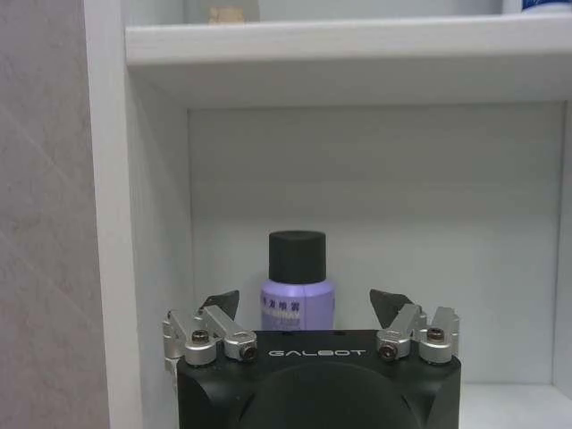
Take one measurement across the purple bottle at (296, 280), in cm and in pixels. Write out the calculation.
True size ≈ 3.4 cm
Endpoints: (267, 280), (326, 280)
Size in pixels = 326 - 267 = 59 px
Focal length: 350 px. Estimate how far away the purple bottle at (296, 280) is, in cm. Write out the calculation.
Distance from the camera = focal length * true size / size in pixels = 350 * 3.4 / 59 = 20.2 cm
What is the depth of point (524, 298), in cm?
25.6
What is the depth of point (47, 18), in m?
0.253
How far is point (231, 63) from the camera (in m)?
0.167
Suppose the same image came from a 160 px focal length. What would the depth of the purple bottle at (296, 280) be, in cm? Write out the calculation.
Distance from the camera = focal length * true size / size in pixels = 160 * 3.4 / 59 = 9.2 cm
